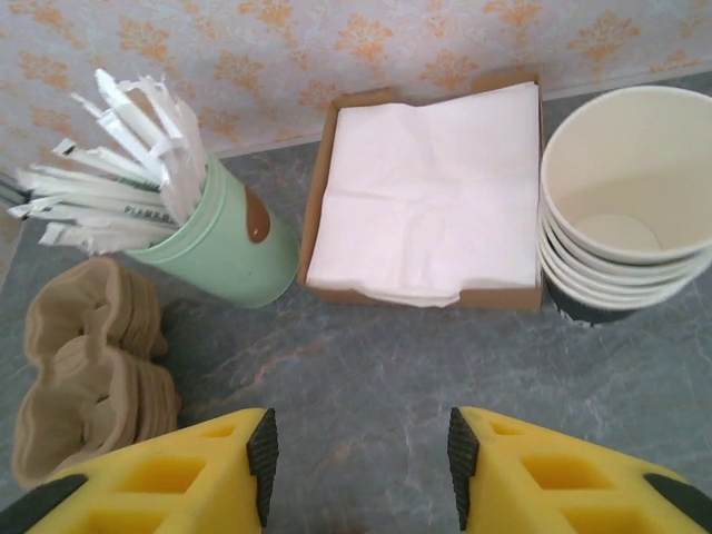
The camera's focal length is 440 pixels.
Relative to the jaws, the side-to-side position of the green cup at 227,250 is 11.4 centimetres to the left.
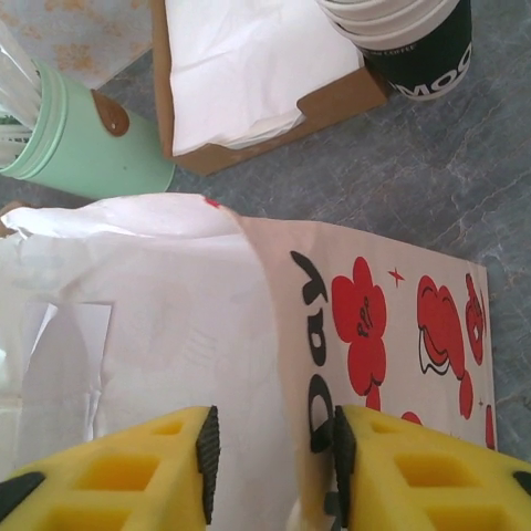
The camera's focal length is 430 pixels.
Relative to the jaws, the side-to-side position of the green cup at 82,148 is 17.7 centimetres to the left.
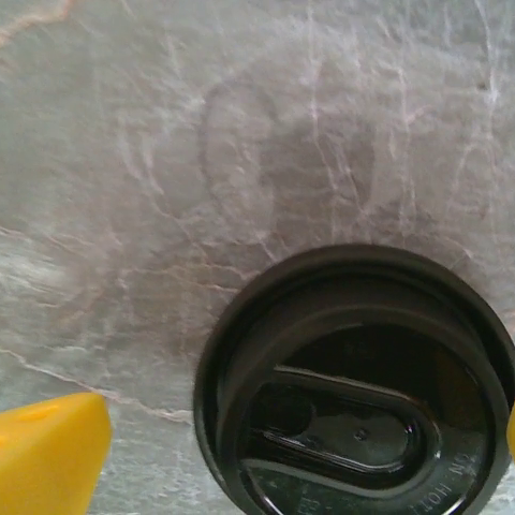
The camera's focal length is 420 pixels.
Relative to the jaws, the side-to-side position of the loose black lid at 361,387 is 1.2 centimetres to the right.
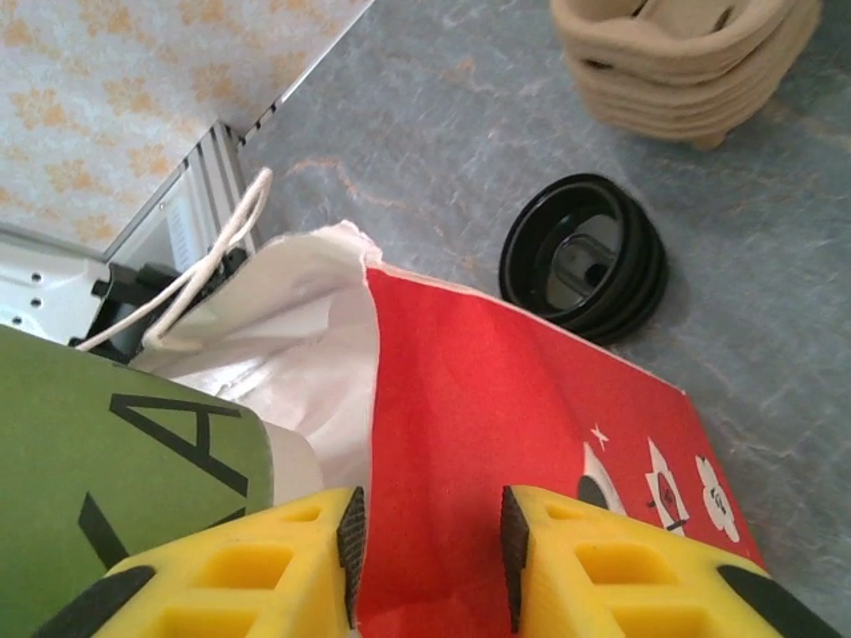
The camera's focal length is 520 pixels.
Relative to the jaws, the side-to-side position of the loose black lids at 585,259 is 8.5 centimetres to the right.
